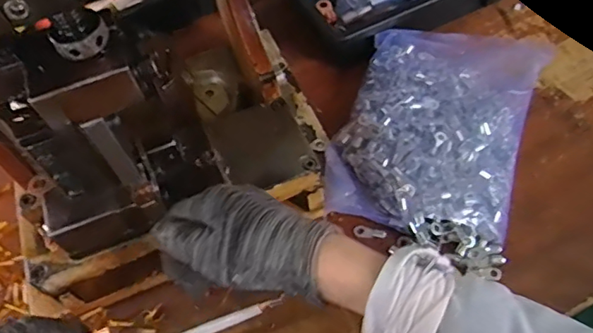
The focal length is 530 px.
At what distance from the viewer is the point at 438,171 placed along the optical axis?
18.79 inches

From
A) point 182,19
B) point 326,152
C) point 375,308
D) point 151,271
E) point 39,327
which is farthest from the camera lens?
point 182,19

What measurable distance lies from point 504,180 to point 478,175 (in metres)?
0.022

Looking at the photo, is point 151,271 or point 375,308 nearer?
point 375,308

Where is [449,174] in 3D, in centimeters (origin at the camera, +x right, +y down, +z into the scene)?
(13.7, 0.7, 47.8)

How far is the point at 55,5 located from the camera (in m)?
0.255

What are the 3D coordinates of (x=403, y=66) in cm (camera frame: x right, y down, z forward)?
(11.0, -10.2, 54.7)

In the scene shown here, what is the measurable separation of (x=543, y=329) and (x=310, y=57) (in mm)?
417

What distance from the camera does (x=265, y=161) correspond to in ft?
1.440

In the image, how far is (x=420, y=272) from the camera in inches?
11.25

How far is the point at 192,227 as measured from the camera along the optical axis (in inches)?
13.21

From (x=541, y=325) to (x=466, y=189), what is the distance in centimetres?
21.3

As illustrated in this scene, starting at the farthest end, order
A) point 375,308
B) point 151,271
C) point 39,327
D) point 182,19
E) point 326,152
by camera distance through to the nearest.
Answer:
1. point 182,19
2. point 326,152
3. point 151,271
4. point 39,327
5. point 375,308

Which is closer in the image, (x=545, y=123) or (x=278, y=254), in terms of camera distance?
(x=278, y=254)

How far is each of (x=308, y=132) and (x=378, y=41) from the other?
0.407 ft

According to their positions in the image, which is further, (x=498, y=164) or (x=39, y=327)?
(x=498, y=164)

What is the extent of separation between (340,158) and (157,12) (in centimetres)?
27.4

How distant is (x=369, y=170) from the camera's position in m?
0.488

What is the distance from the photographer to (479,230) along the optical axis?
18.20 inches

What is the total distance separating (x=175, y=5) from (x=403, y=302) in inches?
18.06

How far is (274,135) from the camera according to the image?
45.1 cm

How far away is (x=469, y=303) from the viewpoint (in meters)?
0.275

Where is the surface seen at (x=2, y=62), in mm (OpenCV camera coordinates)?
(-163, -58, 295)
